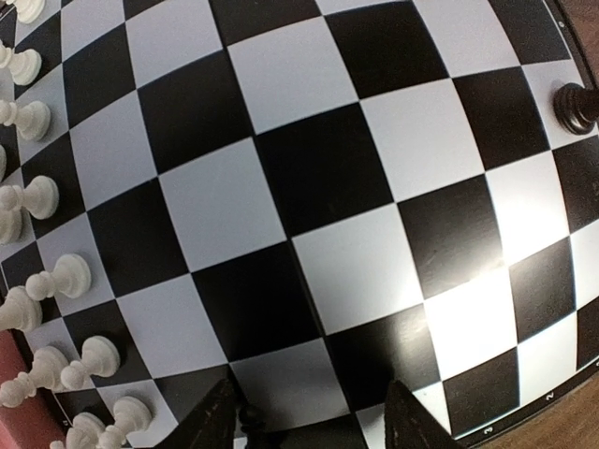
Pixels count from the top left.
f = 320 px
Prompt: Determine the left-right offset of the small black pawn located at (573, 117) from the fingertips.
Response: 3.6 inches right

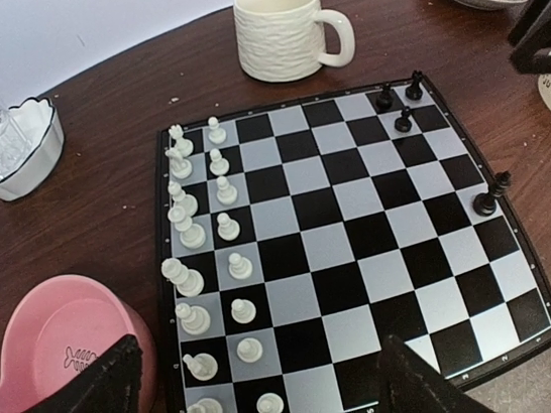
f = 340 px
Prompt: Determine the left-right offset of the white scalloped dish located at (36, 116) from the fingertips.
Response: 11.2 inches left

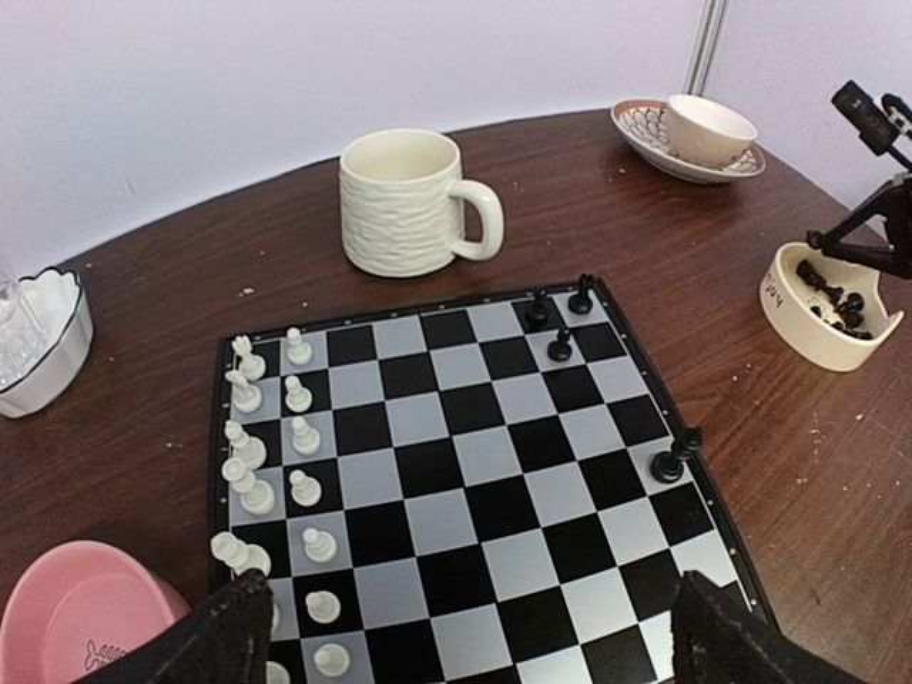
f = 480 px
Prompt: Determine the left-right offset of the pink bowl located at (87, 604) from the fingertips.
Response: 8.5 inches left

